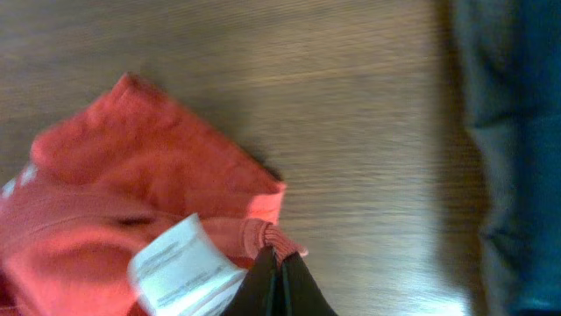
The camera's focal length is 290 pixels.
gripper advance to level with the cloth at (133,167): 0.109 m
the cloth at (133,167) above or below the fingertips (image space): Above
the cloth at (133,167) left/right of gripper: Left
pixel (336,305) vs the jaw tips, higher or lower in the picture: Lower
